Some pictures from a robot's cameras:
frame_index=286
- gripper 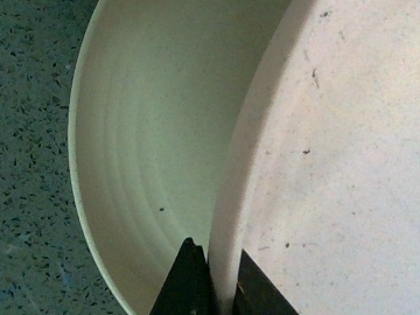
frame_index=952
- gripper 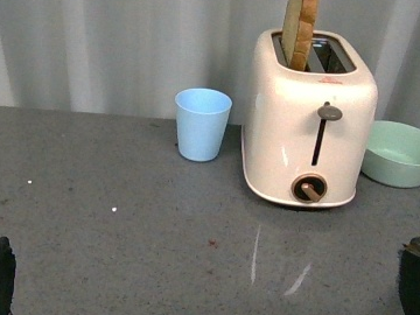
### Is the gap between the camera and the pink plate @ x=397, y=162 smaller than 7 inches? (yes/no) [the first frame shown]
Yes

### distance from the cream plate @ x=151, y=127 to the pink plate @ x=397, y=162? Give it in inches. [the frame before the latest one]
3.7 inches

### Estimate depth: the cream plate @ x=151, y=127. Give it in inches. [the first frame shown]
7.3 inches

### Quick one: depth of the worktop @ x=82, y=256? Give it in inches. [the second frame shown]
18.8 inches

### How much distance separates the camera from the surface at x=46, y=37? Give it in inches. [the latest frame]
28.3 inches

